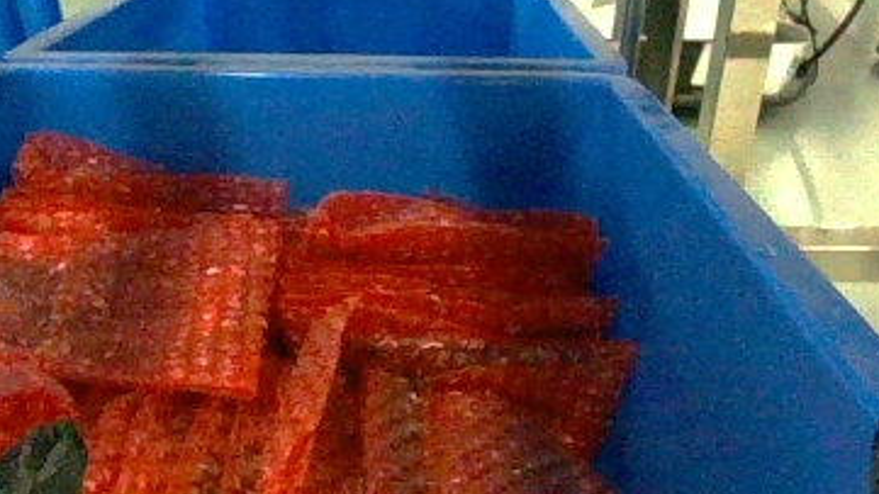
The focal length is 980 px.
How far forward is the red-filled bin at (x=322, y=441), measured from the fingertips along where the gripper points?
0.177 m in the pointing direction.
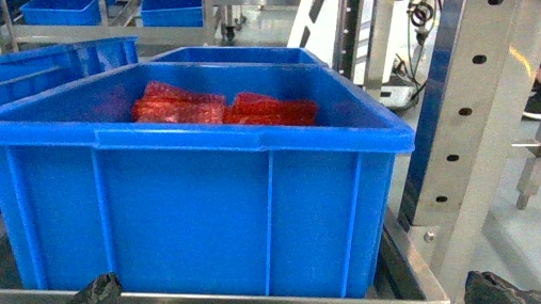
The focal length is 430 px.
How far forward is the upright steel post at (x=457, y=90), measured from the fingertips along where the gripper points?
0.326 m in the pointing direction.
